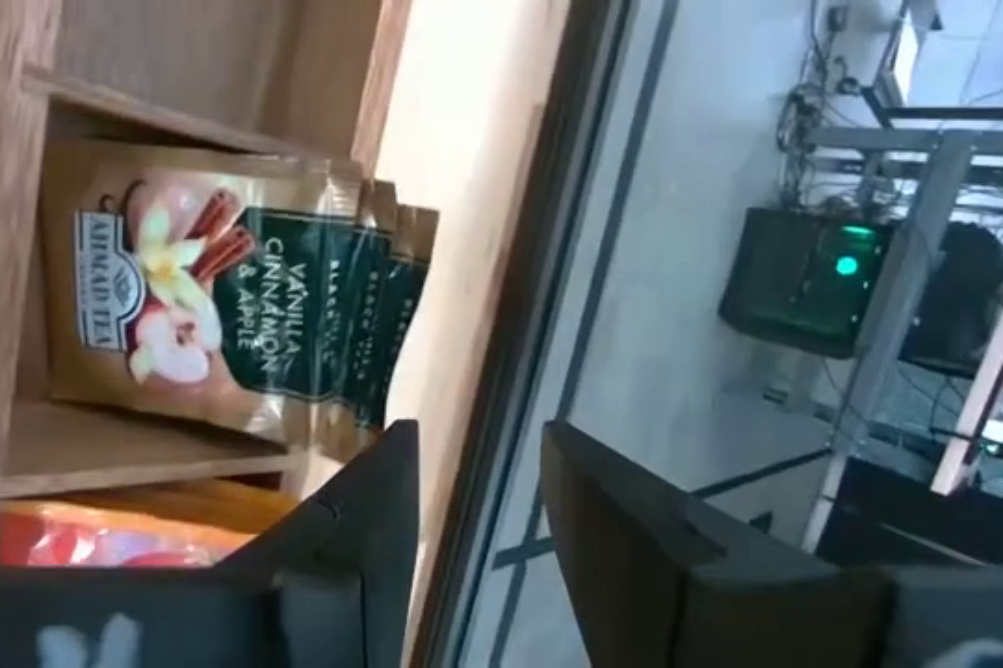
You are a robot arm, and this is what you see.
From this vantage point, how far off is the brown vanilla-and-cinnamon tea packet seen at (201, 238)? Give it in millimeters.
126
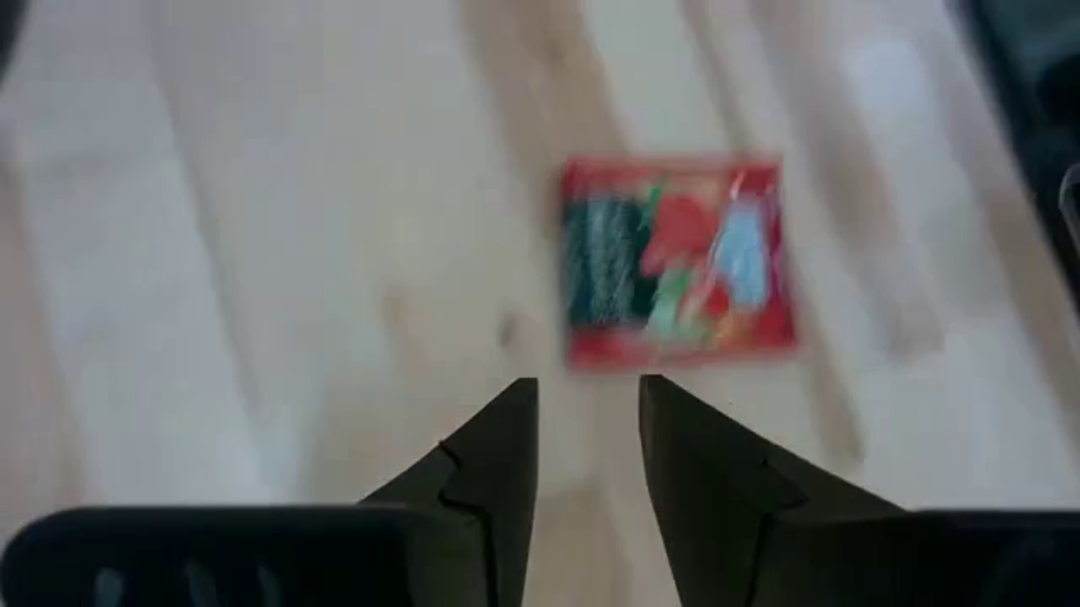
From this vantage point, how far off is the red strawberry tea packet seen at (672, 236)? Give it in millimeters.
171
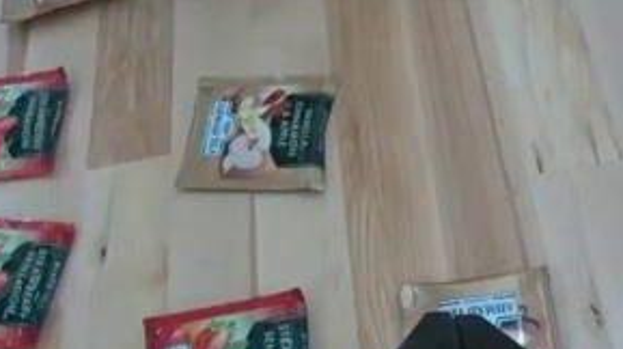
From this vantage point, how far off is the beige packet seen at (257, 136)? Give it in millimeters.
350
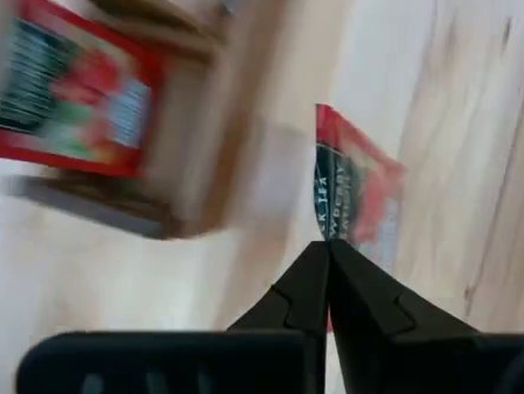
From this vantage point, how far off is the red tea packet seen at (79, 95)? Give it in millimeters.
164
